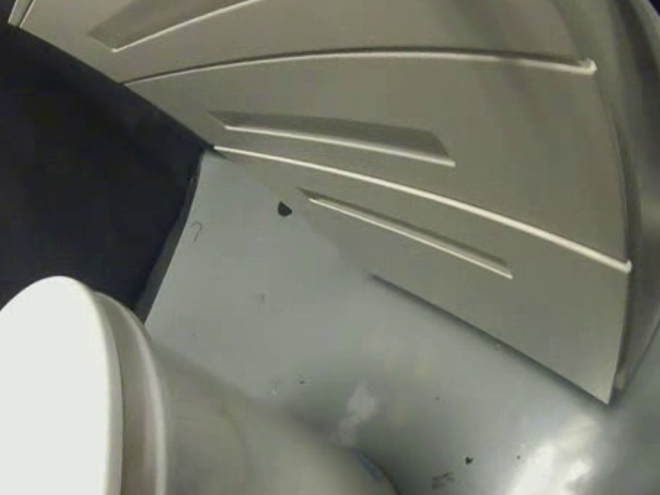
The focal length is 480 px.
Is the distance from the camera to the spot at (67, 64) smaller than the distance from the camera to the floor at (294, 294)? no
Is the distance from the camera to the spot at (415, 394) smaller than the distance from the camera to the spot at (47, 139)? yes
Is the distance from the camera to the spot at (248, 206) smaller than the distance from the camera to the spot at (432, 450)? no
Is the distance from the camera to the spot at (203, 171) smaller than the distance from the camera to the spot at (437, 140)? no
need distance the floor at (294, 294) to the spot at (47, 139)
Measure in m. 0.646
